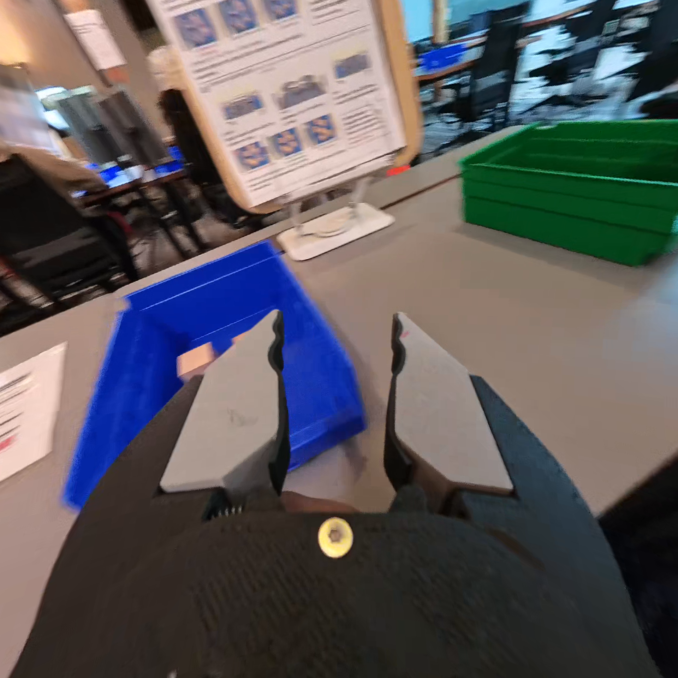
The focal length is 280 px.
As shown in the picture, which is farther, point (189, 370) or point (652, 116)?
point (652, 116)

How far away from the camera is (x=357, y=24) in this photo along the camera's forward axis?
0.407m

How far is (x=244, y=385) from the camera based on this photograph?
0.287 ft

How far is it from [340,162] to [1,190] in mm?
1962

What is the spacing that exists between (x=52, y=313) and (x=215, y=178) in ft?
5.487

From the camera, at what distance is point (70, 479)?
7.69 inches

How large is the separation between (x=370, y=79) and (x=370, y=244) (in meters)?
0.243

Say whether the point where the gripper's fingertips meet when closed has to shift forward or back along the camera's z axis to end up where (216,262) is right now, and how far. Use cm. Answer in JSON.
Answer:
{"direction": "forward", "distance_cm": 25.0}

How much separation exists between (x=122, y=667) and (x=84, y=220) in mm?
2255

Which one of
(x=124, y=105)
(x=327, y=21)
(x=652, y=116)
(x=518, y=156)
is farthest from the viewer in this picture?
(x=652, y=116)

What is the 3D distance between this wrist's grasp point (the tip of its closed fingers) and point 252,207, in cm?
37.3

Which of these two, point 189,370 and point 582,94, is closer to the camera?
point 189,370

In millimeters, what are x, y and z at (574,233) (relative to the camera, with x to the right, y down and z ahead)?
(323, -145, 390)

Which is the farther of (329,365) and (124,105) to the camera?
(124,105)

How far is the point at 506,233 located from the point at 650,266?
0.182 meters

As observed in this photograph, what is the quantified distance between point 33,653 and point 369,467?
241 mm

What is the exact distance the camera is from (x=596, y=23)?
257.8cm

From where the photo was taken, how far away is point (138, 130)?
4.339 feet

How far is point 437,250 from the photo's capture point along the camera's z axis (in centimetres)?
48.1

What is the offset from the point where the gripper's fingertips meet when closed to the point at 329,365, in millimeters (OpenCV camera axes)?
(-9, 41, 139)

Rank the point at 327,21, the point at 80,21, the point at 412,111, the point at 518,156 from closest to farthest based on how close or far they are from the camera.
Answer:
1. the point at 327,21
2. the point at 412,111
3. the point at 518,156
4. the point at 80,21

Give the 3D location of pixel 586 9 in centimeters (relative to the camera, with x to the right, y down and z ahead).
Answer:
(218.1, -290.6, 250.8)

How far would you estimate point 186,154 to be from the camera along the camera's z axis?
64.06 inches

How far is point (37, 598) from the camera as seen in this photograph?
24.2cm

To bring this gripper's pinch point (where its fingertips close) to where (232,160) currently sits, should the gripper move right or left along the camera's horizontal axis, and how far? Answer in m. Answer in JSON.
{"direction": "left", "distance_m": 0.158}

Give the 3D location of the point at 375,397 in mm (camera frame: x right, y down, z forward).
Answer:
(40, 63, 308)

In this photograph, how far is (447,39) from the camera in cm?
468.3
